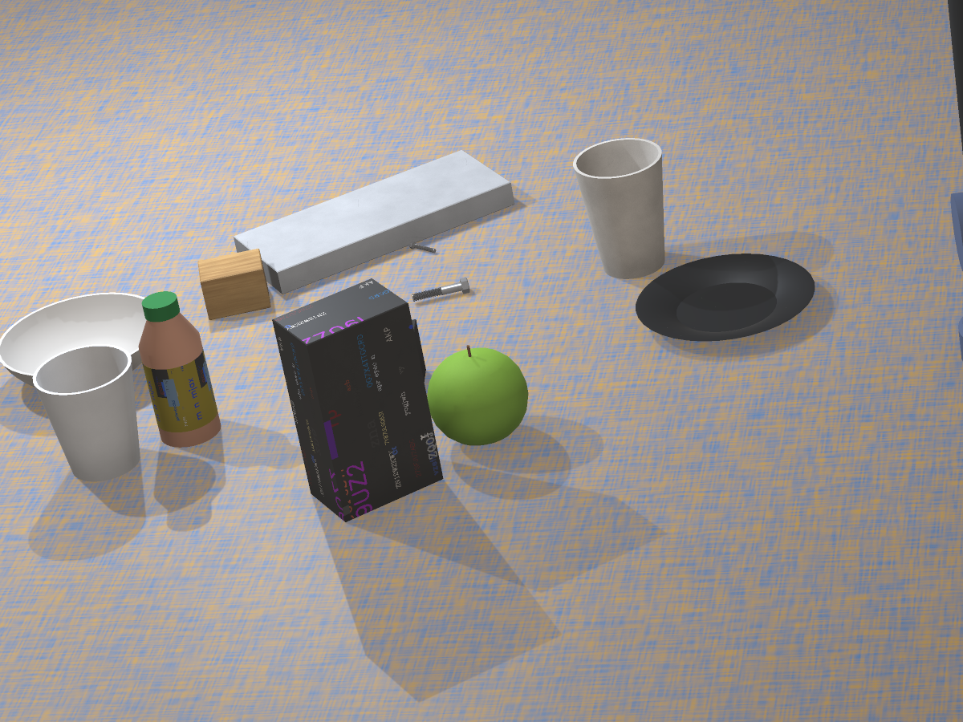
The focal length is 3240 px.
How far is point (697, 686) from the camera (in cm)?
232.6
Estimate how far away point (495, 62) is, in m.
3.364
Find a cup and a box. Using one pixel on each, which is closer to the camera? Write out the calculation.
Cup: pixel (92, 409), depth ≈ 268.6 cm
Box: pixel (375, 220), depth ≈ 302.6 cm
Comparison: 268.6 < 302.6
Closer: cup
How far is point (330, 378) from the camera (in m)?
2.548
